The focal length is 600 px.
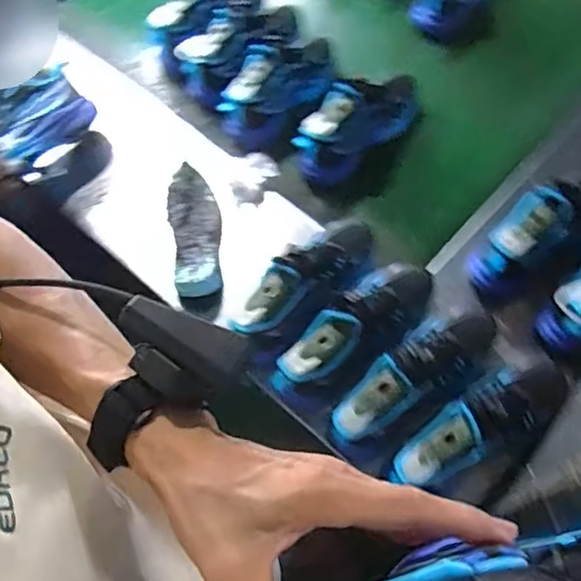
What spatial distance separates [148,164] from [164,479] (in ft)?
2.48

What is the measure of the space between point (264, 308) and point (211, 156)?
0.35 meters

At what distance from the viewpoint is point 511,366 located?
75.2 centimetres

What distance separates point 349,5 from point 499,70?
331mm

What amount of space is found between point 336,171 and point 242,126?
6.86 inches

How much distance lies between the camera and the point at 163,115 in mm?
1011

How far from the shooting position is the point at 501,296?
84.8cm

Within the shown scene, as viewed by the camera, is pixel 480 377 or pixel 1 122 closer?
pixel 480 377

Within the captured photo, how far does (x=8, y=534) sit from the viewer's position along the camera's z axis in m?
0.22

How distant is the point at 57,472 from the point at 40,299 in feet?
0.39

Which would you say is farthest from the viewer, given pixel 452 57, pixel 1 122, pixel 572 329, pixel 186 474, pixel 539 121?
pixel 452 57

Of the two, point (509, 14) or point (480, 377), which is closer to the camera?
point (480, 377)

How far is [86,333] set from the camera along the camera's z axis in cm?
34.4

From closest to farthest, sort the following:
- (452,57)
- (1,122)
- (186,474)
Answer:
(186,474)
(1,122)
(452,57)

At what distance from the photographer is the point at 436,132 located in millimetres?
1027

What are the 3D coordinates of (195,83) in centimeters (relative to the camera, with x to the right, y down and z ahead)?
(-15.8, -34.2, 101.0)

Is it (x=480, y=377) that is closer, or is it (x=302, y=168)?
(x=480, y=377)

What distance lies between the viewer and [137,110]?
101.8 centimetres

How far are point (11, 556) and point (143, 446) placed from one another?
91mm

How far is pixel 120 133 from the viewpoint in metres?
1.01

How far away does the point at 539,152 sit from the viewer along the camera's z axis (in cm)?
95.4

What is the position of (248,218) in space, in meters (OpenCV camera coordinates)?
(-0.061, -0.105, 0.891)

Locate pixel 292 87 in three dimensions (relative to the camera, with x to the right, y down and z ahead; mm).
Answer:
(3, -329, 992)
